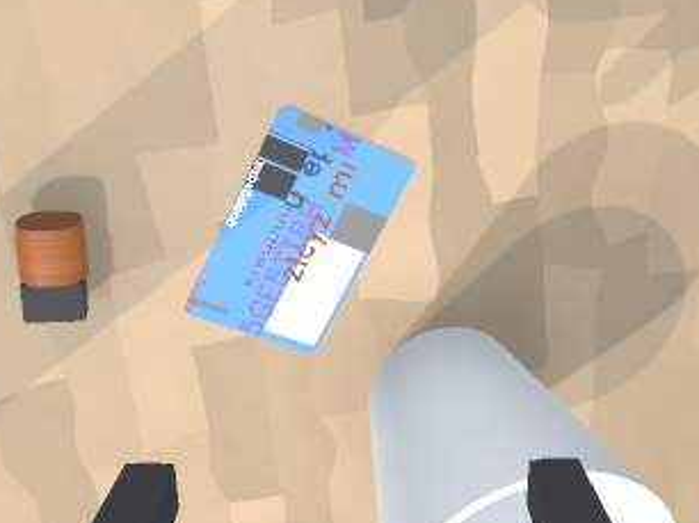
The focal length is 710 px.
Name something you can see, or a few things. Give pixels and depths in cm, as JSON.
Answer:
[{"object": "plug", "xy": [53, 266], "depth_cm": 23.0}, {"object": "card", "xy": [298, 231], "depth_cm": 25.7}]

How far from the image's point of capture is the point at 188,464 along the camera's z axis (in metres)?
0.297

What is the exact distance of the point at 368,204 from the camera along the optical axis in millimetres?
257

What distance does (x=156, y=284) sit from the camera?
0.258 meters

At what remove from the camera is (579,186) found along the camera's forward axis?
270mm

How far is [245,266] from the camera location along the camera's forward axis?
10.23 inches

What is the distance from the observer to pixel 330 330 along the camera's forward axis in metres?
0.280
